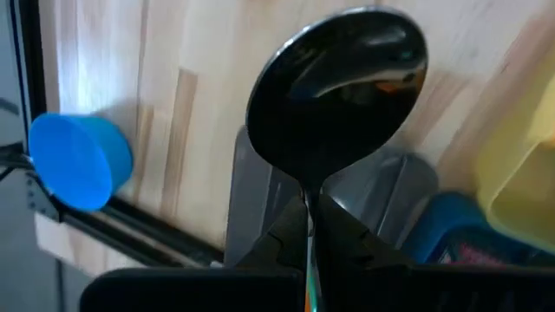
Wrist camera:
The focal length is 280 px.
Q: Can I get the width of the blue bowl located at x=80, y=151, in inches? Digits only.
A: 4.5
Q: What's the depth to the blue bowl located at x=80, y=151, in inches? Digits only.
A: 14.3
